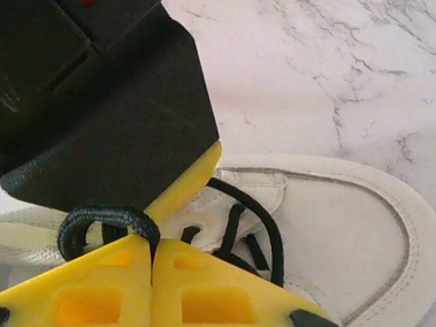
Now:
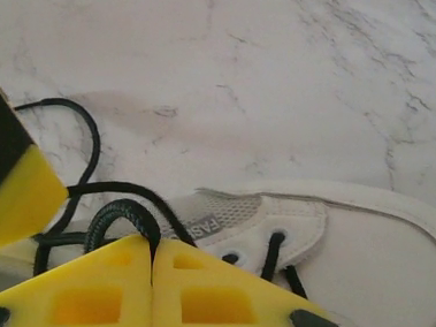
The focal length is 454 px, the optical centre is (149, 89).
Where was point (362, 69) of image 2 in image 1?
[311, 37]
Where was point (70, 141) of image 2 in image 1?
hidden
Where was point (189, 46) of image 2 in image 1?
hidden
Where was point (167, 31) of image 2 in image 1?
hidden
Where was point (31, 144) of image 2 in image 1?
moved
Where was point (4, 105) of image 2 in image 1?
moved
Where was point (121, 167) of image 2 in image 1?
hidden
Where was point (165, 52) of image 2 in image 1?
hidden
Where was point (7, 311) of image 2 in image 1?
on the gripper
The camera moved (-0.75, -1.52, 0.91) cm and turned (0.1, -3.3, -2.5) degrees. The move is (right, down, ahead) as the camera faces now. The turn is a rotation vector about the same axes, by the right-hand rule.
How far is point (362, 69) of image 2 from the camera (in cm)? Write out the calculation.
In image 1: (311, 37)
Lens distortion: small
Without the rotation = (311, 37) rotated by (-0.1, 3.3, 2.5) degrees = (343, 44)
Disparity in y = 44 - 69 = -25 px
Pixels from centre = 44 - 89 = -45 px
Depth = (focal length * move down - pixels from centre * move ahead) / disparity = (454 * (-1.52) - (-45) * 0.91) / (-25) = (-690.08 - (-40.95)) / (-25) = -649.13 / (-25) = 26.0 cm
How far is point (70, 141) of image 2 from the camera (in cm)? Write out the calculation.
In image 1: hidden, so can't triangulate
Estimated depth: about 25.1 cm
